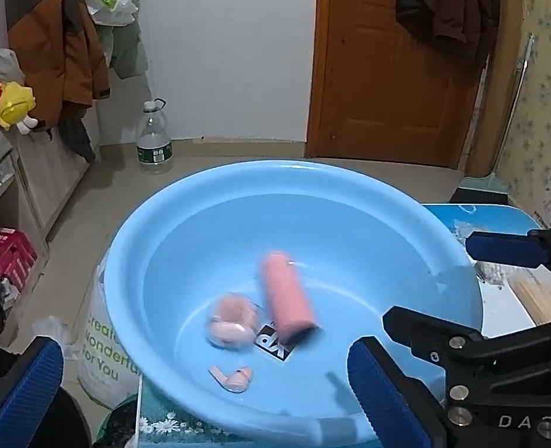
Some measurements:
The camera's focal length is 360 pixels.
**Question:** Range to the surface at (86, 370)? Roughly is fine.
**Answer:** 0.66 m

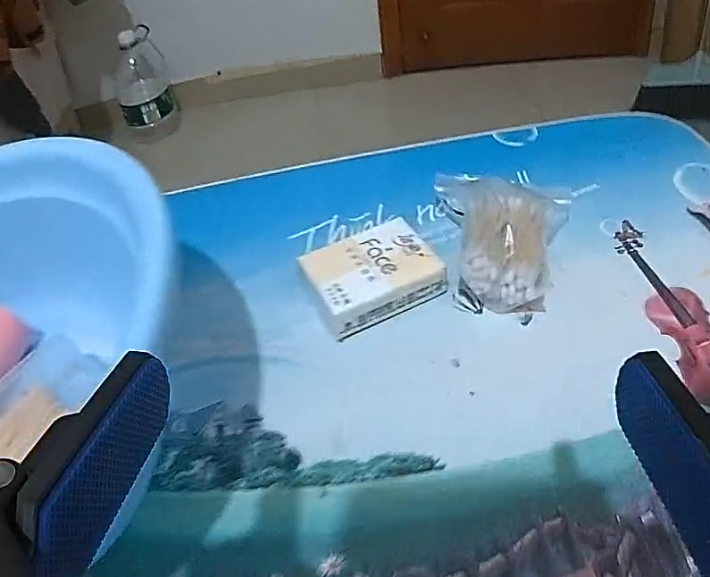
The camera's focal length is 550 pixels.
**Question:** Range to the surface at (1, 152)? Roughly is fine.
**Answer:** 0.25 m

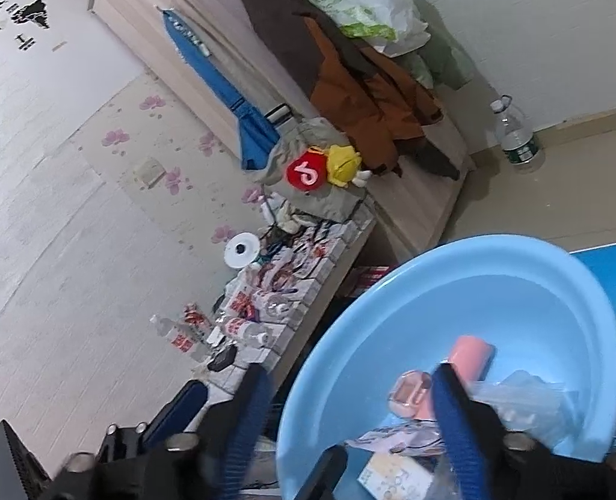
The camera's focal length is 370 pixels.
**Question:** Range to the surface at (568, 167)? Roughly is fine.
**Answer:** 1.15 m

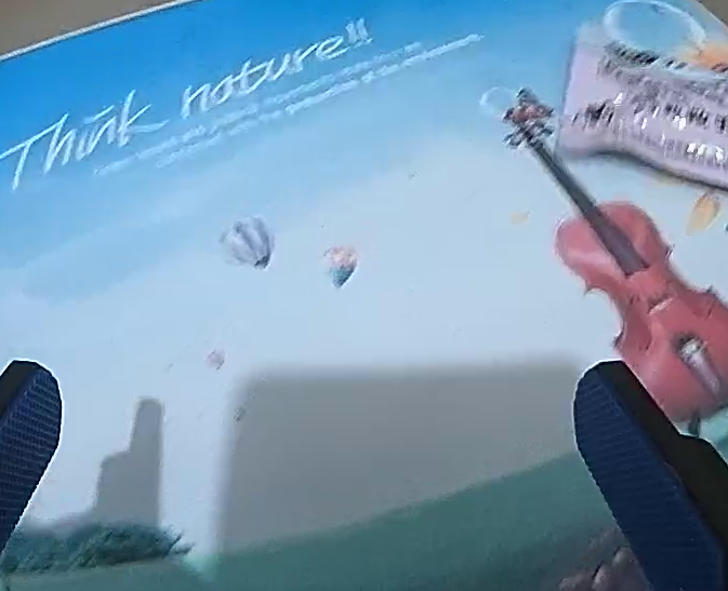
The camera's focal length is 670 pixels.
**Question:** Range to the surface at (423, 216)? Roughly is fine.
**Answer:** 0.20 m

